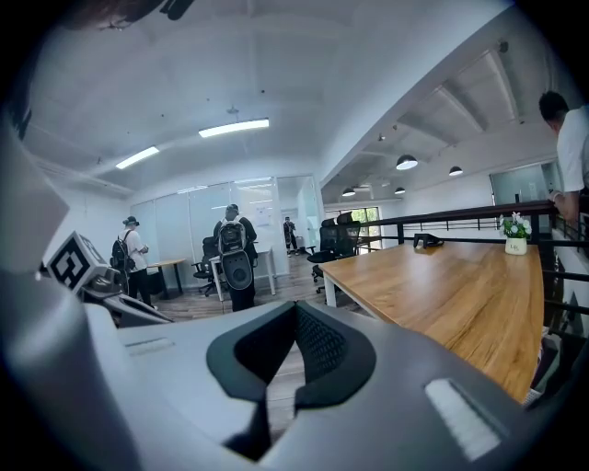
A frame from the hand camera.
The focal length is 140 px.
### Where along the depth axis is the point at (262, 225), counting from the camera? Report lengths in meters. A rough figure will do. Tell me briefly.
Looking through the camera, the point at (262, 225) is about 3.3 m away.

### What's the distance to the point at (246, 157) from the camera position? Report lengths in meters. A rough figure will do. Tell me briefly.
Relative to the camera, the point at (246, 157) sits at a depth of 3.2 m.

### How far away from the viewer does the point at (306, 281) sit? Report lengths in meters. A rough figure will do. Tell me briefly.
The estimated depth of the point at (306, 281) from the camera is 2.6 m.

### Would you say the point at (204, 258) sits under 4.3 m away from the camera? (Y/N)
Y

### Tell me the distance from the viewpoint to the point at (322, 138). Report lengths in meters. A rough figure will do. Tell me briefly.
In this image, the depth of the point at (322, 138) is roughly 2.9 m.

### Work out how far the point at (271, 151) is from the camera's viewpoint. Report lengths in meters. A rough figure will do. Tell me briefly.
The point at (271, 151) lies at roughly 3.3 m from the camera.

